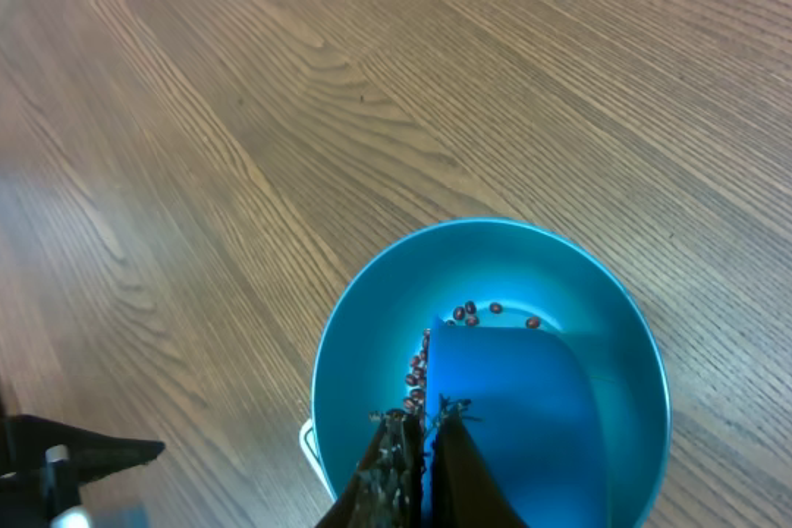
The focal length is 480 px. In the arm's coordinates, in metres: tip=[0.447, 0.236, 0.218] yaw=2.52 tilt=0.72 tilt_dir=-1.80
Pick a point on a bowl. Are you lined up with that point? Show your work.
Bowl: at (486, 261)
Going straight down, the gripper lands at: (547, 391)
Error right in the image ≈ -0.024 m
Error up in the image ≈ 0.071 m
Image right, in the arm's axes = (cos(yaw), sin(yaw)) = (cos(2.52), sin(2.52)) = (-0.813, 0.582)
Image up, in the arm's axes = (-sin(yaw), cos(yaw)) = (-0.582, -0.813)
Move = error right * image right + error up * image up = -0.024 * (-0.813, 0.582) + 0.071 * (-0.582, -0.813) = (-0.022, -0.072) m
Target = tip + move = (0.447, 0.236) + (-0.022, -0.072) = (0.425, 0.164) m
Distance to move = sqrt((-0.022)^2 + (-0.072)^2) = 0.075 m
Lined up (within 0.02 m)? 0.075 >= 0.02, so no
